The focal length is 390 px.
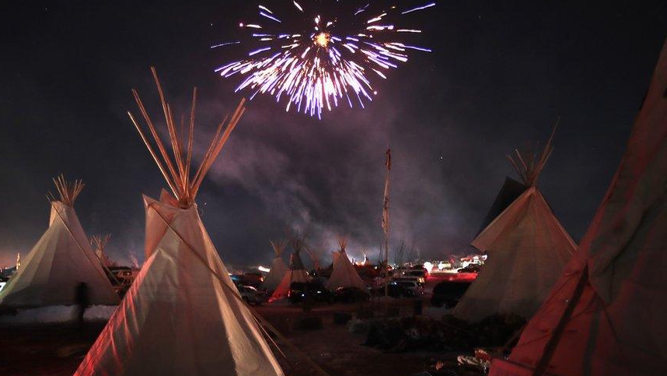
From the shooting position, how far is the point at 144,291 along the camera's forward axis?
13.7ft

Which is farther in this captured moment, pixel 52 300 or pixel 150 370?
pixel 52 300

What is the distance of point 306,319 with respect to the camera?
10.8 meters

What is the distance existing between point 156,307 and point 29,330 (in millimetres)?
9212

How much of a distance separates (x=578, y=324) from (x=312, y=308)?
15.4m

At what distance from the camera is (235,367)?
3.91 meters

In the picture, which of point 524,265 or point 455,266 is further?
point 455,266

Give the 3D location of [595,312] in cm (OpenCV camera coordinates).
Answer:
(162, 77, 234)

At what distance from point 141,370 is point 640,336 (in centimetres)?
396

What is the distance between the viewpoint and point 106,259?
27652mm

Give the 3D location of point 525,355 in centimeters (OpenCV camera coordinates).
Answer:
(139, 120, 276)

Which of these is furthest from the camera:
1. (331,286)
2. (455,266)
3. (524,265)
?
(455,266)

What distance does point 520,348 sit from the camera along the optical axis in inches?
113

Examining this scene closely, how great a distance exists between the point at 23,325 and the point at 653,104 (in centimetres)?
1449

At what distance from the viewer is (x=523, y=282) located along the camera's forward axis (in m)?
8.85

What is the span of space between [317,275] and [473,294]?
68.5 ft

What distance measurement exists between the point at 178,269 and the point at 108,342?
914 mm

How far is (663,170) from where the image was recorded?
84.9 inches

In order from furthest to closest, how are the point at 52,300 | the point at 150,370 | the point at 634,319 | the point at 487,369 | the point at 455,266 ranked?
the point at 455,266
the point at 52,300
the point at 487,369
the point at 150,370
the point at 634,319

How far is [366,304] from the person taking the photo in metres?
17.9

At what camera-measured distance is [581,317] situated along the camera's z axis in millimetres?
2421

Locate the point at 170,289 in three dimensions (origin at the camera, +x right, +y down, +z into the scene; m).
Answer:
(-1.71, 1.06, 4.19)
